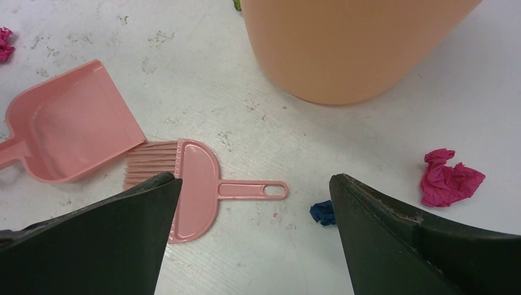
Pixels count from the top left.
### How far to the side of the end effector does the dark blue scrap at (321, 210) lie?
From here, 7.1 cm right.

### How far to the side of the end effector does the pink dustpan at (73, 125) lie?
From here, 23.7 cm left.

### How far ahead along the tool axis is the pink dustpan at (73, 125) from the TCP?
16.1 cm forward.

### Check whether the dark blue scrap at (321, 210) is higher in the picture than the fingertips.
No.

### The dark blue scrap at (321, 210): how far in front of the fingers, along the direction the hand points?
The dark blue scrap at (321, 210) is 5.1 cm ahead.

